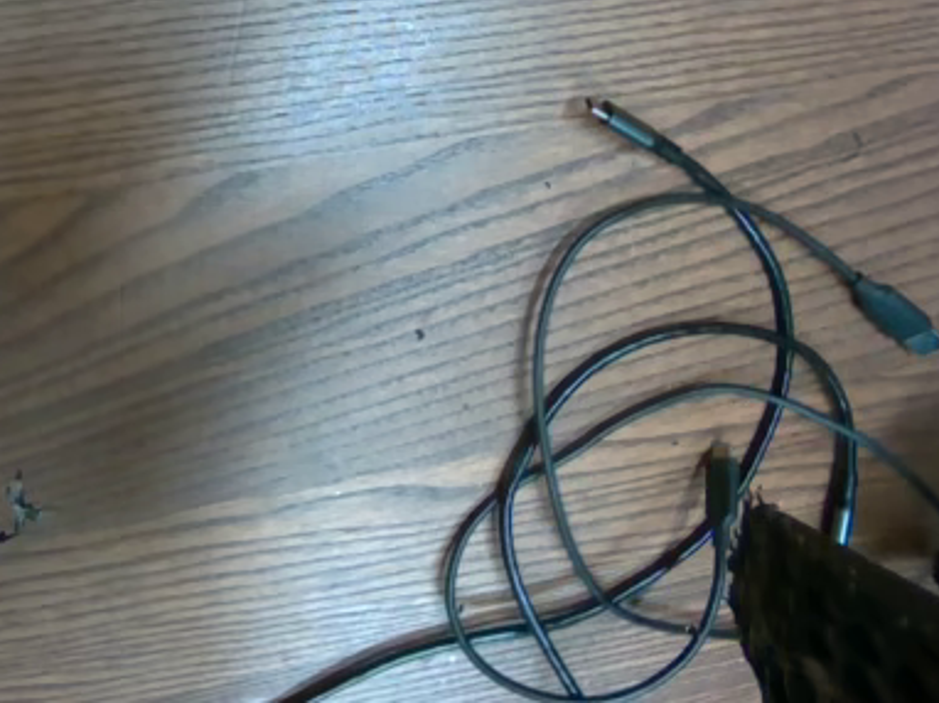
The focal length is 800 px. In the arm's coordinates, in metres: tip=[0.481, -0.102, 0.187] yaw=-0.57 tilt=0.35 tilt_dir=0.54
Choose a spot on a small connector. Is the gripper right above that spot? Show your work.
Small connector: pixel (888, 308)
Going straight down, the gripper lands at: (268, 281)
Gap right in the image: about 0.244 m
Gap up in the image: about -0.015 m
Image right, in the arm's axes = (cos(yaw), sin(yaw)) = (cos(-0.57), sin(-0.57)) = (0.842, -0.540)
Image up, in the arm's axes = (-sin(yaw), cos(yaw)) = (0.540, 0.842)
Move = gap right * image right + gap up * image up = 0.244 * (0.842, -0.540) + (-0.015) * (0.540, 0.842) = (0.197, -0.144) m
Goal = tip + move = (0.481, -0.102) + (0.197, -0.144) = (0.678, -0.246) m
Distance to move = sqrt(0.197^2 + (-0.144)^2) = 0.244 m
Lined up (within 0.02 m)? 0.244 >= 0.02, so no
